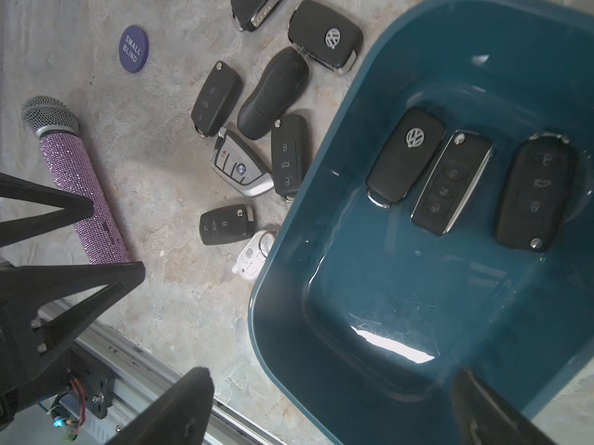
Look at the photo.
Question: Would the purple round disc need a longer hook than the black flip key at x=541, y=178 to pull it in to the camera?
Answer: yes

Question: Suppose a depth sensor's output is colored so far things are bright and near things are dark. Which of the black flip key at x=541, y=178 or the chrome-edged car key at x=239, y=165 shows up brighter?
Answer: the chrome-edged car key

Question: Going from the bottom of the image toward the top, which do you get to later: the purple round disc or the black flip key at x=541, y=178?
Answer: the purple round disc

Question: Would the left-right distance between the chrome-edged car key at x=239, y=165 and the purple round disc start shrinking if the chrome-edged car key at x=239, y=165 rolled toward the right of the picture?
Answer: no

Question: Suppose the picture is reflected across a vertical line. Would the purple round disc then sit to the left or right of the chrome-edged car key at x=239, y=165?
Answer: right

